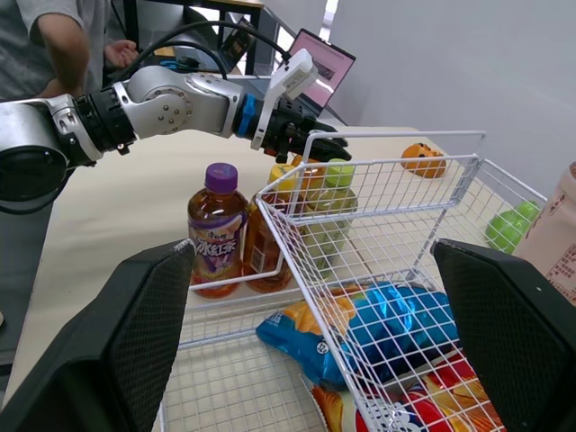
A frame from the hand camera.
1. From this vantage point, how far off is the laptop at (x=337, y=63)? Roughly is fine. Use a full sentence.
The camera sees the laptop at (x=337, y=63) at a depth of 43 inches.
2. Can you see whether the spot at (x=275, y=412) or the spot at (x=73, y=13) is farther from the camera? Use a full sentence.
Measured from the camera, the farther of the spot at (x=275, y=412) and the spot at (x=73, y=13) is the spot at (x=73, y=13).
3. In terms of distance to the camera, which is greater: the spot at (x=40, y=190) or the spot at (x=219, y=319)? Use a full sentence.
Checking the spot at (x=40, y=190) against the spot at (x=219, y=319), the farther from the camera turns out to be the spot at (x=219, y=319).
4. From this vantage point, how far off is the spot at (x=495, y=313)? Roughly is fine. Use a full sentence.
In camera coordinates, the spot at (x=495, y=313) has a depth of 3 inches.
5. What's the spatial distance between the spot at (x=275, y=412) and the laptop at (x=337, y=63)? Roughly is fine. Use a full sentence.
The direct distance between the spot at (x=275, y=412) and the laptop at (x=337, y=63) works out to 41 inches.
